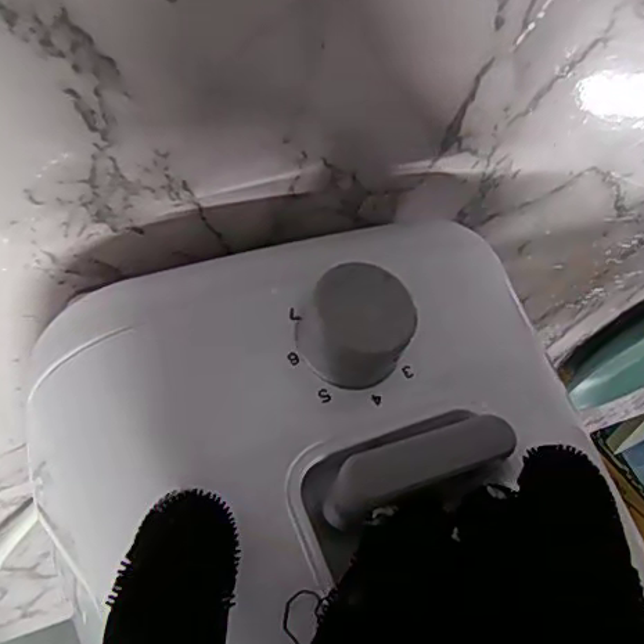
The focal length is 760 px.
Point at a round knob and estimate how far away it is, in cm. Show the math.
Location: (359, 317)
Edge pixels: (322, 378), (386, 271)
Apparent span = √((386 - 322)² + (378 - 271)²) = 125 px
Real span ≈ 2.8 cm
Depth = focal length × real span / apparent span = 760 × 2.8 / 125 = 17.0 cm
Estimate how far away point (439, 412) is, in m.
0.18
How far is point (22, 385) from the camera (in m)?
0.22
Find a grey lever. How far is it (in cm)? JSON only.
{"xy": [382, 474], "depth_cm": 16.2}
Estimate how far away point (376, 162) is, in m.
0.20
